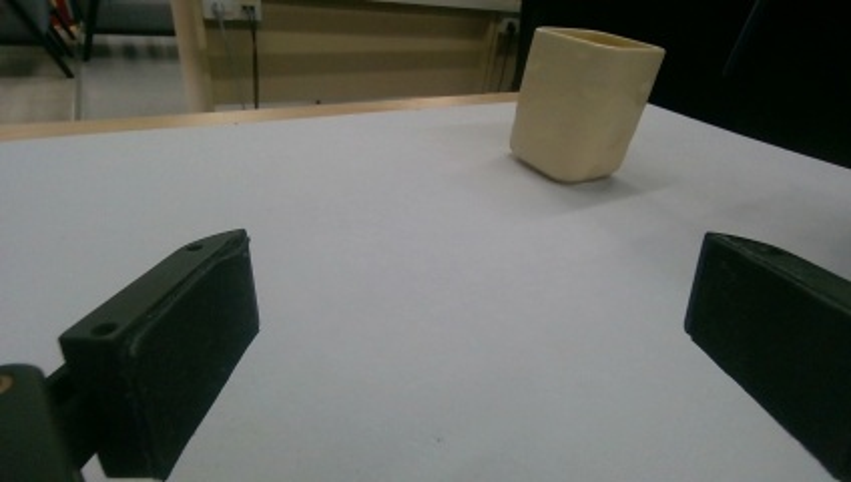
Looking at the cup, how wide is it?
9.9 centimeters
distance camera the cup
33.0 centimeters
